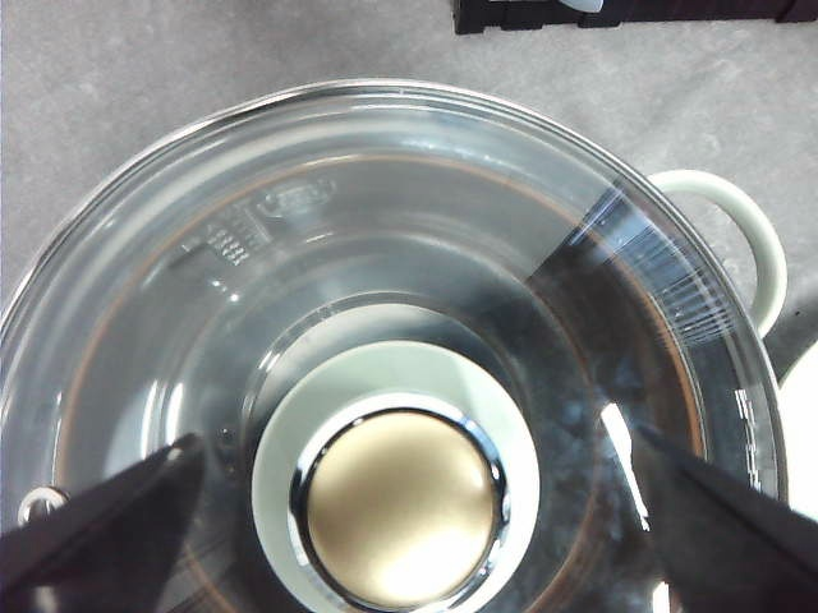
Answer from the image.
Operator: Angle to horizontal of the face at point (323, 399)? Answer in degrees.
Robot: 22
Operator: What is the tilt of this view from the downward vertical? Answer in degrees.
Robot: 7
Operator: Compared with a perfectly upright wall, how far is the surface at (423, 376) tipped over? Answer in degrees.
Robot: 80
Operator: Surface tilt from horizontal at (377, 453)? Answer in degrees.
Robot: 1
